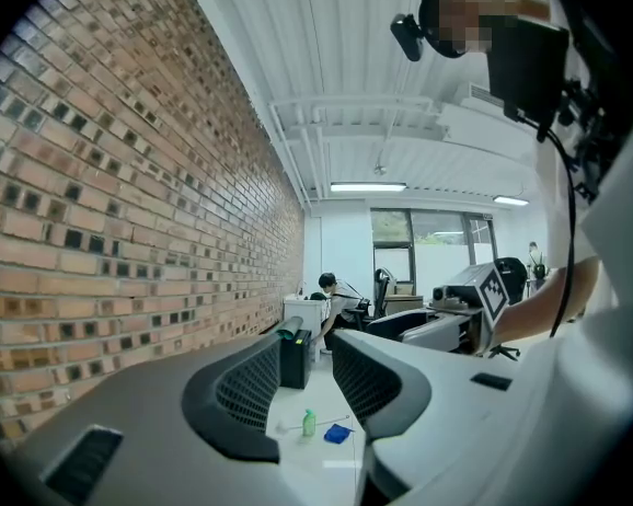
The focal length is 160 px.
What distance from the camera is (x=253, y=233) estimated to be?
1.267 metres

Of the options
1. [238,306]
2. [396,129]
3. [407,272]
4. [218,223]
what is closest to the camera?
[218,223]

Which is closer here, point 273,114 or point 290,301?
point 273,114

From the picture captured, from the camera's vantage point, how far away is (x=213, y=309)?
778 millimetres

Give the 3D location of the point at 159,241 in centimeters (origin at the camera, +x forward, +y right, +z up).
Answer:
(47.4, -59.3, 4.2)

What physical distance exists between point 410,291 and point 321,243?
7.026 feet

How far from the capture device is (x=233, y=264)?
3.273 feet

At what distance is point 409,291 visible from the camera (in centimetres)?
322.5

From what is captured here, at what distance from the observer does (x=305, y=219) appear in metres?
3.498

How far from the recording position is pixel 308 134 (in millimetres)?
1728

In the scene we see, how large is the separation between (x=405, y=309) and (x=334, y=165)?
2.862 metres

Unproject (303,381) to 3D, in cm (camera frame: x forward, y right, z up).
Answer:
(131.8, -10.4, -120.8)

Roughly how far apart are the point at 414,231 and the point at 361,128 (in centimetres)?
257.4

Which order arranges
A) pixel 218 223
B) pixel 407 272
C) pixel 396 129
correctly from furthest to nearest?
pixel 407 272 > pixel 396 129 > pixel 218 223

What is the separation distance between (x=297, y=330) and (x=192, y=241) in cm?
140.9

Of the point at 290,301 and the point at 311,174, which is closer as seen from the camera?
the point at 290,301

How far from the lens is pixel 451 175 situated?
251.0 cm

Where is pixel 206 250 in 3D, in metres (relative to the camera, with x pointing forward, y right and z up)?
(0.744, -0.562, 0.013)

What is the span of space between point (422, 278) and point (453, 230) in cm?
146.6

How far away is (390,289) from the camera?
10.764ft

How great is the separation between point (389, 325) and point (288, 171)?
2.391 metres

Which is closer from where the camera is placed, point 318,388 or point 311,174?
point 318,388

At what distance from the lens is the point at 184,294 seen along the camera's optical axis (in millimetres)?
596
